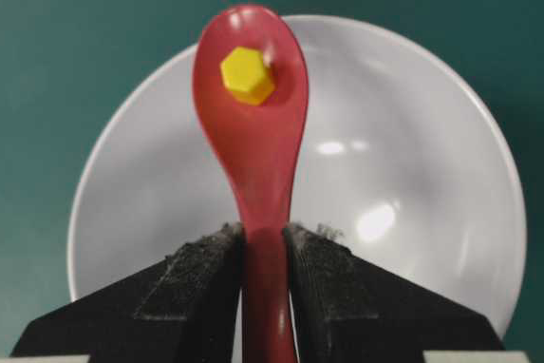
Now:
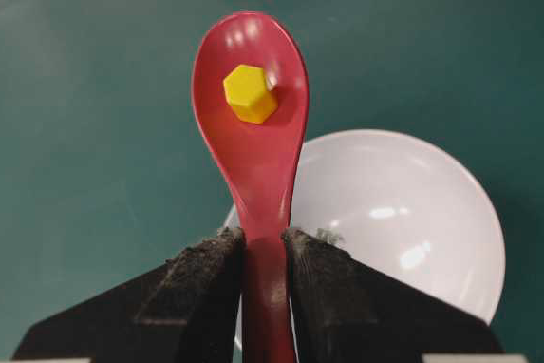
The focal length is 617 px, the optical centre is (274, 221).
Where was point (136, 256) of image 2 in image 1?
[1, 231]
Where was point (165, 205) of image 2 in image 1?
[36, 156]
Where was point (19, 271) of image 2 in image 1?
out of view
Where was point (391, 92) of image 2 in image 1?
out of view
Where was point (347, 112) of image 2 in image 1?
[278, 5]
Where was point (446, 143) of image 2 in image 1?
[420, 43]
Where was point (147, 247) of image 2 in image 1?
[15, 217]
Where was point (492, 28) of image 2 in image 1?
out of view
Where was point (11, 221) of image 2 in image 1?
out of view
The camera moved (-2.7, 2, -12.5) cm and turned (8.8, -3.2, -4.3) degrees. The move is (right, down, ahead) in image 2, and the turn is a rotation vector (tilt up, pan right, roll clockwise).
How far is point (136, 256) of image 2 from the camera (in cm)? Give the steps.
Same point in image 1: (1, 231)
Lens distortion: small
Without the rotation = (1, 231) rotated by (-8.8, 3.2, 4.3) degrees = (35, 306)
Shift in x = 35 - 136 = -101 px
Pixels from centre = 35 - 274 = -239 px
Depth = (focal length * move right - pixels from centre * move ahead) / shift = (617 * (-2.7) - (-239) * (-12.5)) / (-101) = (-1665.9 - 2987.5) / (-101) = -4653.4 / (-101) = 46.1 cm
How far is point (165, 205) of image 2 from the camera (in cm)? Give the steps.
Same point in image 1: (36, 156)
Lens distortion: small
Without the rotation = (36, 156) rotated by (-8.8, 3.2, 4.3) degrees = (78, 235)
Shift in x = 78 - 165 = -87 px
Pixels from centre = 78 - 274 = -196 px
Depth = (focal length * move right - pixels from centre * move ahead) / shift = (617 * (-2.7) - (-196) * (-12.5)) / (-87) = (-1665.9 - 2450) / (-87) = -4115.9 / (-87) = 47.3 cm
